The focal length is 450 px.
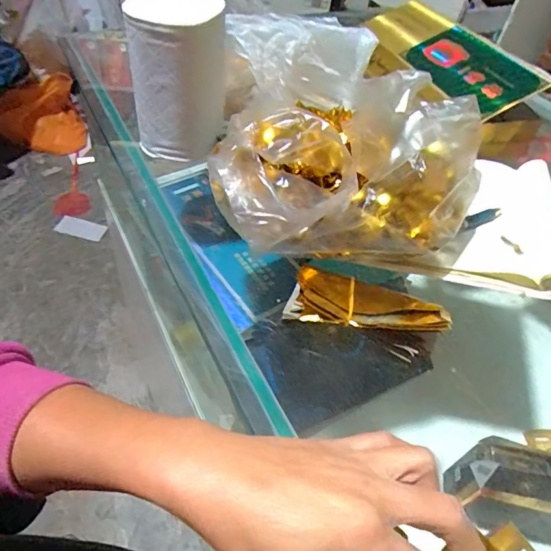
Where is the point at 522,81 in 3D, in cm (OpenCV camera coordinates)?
(25.5, -20.0, 48.6)

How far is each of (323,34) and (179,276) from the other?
283mm

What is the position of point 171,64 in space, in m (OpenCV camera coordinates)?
(-0.091, -0.183, 0.399)

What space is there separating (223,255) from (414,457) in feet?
1.179

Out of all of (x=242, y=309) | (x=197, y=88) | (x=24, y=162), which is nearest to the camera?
(x=197, y=88)

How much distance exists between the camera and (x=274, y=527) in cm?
19.8

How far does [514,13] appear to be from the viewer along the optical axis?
53.43 inches

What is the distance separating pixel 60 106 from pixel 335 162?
5.837ft

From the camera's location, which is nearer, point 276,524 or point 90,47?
point 276,524

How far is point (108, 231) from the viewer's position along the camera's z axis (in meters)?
1.518

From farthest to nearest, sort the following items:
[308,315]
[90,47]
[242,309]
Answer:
[90,47] > [242,309] > [308,315]

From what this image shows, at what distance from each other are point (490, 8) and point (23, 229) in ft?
5.201

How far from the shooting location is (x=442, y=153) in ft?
1.180

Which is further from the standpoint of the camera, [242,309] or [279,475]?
[242,309]

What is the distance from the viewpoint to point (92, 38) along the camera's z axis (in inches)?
73.32

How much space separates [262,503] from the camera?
20.5cm

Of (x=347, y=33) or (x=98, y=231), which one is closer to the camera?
(x=347, y=33)

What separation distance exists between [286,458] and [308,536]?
38 millimetres

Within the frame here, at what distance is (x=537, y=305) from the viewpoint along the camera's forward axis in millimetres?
672

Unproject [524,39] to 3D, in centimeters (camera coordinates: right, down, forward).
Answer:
(77.1, -72.9, 146.2)

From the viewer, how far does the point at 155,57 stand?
401 mm

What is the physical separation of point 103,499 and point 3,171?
4.332 ft

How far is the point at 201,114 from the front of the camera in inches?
17.22
